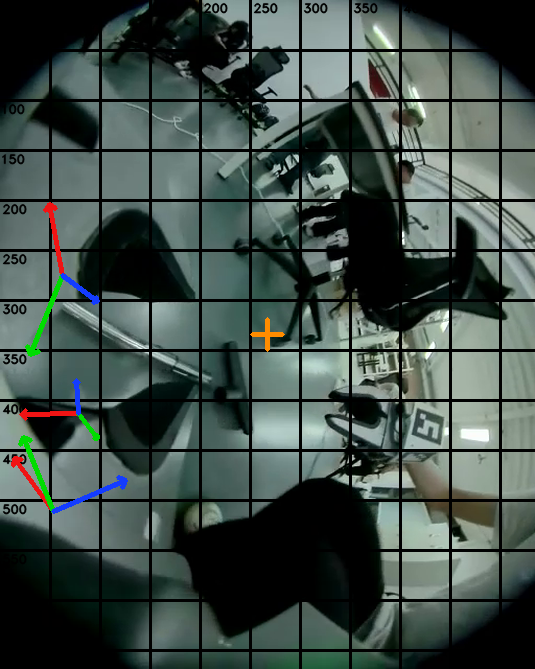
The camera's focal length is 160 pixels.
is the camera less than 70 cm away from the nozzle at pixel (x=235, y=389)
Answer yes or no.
Yes.
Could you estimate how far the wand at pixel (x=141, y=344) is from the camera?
Approx. 23 cm.
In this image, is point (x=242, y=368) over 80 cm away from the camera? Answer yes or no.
No.
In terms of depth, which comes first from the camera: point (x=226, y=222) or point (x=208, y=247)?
Point (x=208, y=247).
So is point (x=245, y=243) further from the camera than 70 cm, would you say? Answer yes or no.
No.
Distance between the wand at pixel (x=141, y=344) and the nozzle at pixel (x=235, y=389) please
Approx. 24 cm.
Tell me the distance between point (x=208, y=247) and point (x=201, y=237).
Approx. 4 cm.
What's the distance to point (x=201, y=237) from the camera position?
Approx. 42 cm.
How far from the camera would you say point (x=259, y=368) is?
Approx. 54 cm.
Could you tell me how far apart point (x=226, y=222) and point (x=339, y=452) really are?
Approx. 172 cm.
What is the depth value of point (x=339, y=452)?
Approx. 112 cm.
